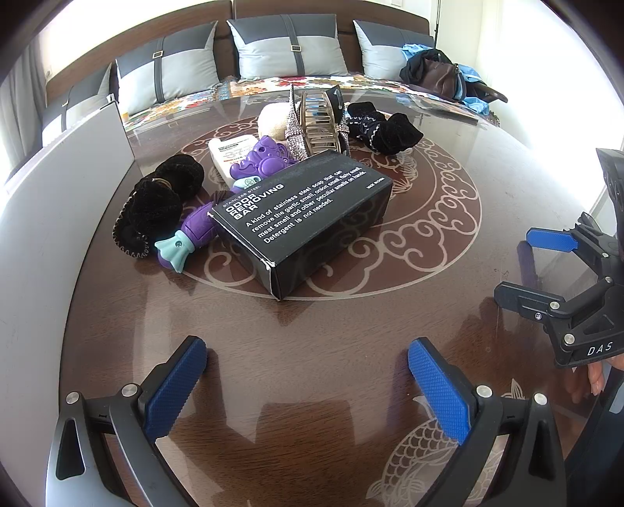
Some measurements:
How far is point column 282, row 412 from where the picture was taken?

9.6 centimetres.

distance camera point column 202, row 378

10.4 centimetres.

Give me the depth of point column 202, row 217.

13.4 centimetres.

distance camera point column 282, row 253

10.6 centimetres.

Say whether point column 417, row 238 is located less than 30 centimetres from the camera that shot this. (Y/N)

Y.

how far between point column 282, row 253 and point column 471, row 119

66.8 centimetres.

